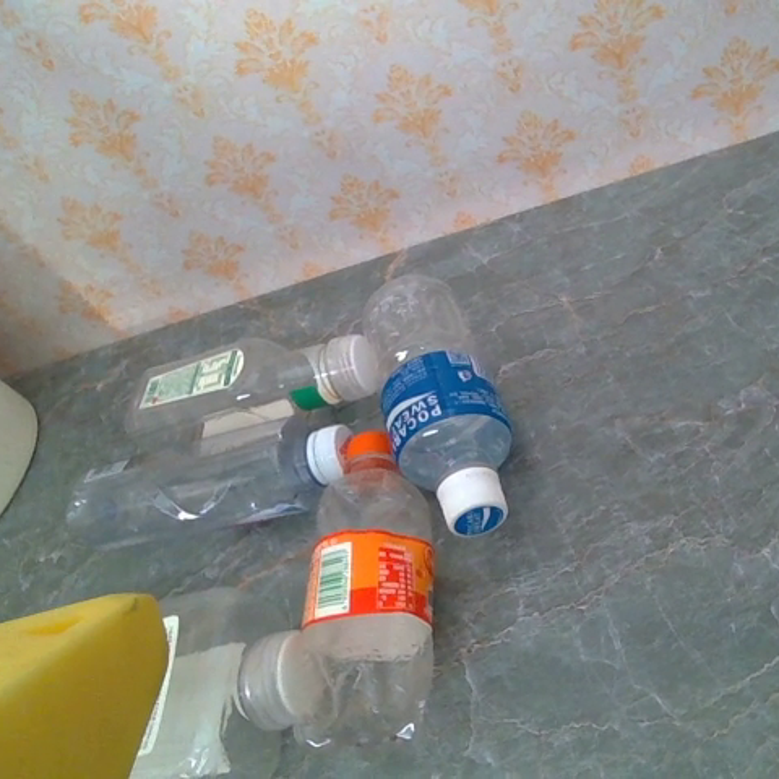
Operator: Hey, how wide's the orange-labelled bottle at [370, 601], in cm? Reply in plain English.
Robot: The orange-labelled bottle at [370, 601]: about 5.5 centimetres.
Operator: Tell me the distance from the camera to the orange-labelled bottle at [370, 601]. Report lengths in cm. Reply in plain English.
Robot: Depth: 26.9 centimetres.
